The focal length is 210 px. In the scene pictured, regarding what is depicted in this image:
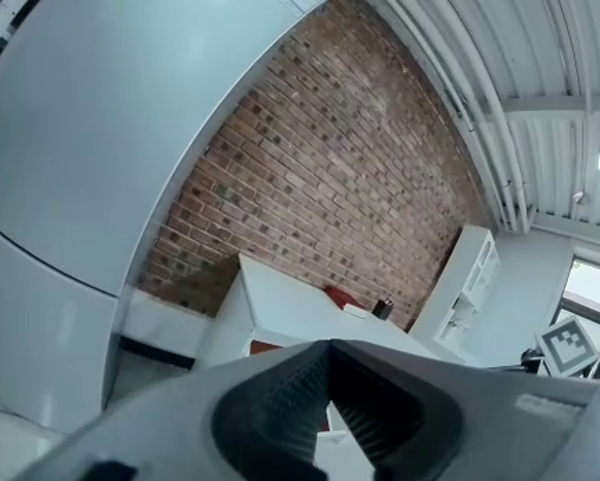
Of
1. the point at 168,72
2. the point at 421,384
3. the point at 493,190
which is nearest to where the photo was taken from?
the point at 421,384

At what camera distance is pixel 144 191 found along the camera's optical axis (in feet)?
1.097

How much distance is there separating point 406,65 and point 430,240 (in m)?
1.427

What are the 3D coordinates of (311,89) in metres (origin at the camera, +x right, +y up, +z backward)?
(0.041, 0.794, -0.959)

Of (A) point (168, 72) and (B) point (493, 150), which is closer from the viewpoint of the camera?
(A) point (168, 72)

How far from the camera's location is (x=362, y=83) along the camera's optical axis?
3.429ft

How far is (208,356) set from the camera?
0.837 m

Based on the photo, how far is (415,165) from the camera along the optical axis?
4.433ft

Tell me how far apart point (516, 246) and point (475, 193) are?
4.034ft

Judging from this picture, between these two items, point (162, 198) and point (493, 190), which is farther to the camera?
point (493, 190)

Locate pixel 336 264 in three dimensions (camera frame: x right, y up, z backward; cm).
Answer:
(22.6, -14.9, -129.5)

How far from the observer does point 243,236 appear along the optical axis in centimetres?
103.8

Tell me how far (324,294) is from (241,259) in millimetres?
545

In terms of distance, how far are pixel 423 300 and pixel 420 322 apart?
0.240m

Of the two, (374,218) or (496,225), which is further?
(496,225)

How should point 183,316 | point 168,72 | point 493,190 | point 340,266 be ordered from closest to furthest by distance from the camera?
point 168,72, point 183,316, point 340,266, point 493,190

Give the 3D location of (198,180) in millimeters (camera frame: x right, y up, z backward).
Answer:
(-461, 268, -896)

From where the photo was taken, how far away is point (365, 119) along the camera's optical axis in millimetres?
1114

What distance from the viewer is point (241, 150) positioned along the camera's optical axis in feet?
3.054

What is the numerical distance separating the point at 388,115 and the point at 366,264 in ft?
3.339

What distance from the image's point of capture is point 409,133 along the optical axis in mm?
1266

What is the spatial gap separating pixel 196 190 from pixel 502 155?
250.5cm

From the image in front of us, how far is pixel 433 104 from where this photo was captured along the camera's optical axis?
4.211ft
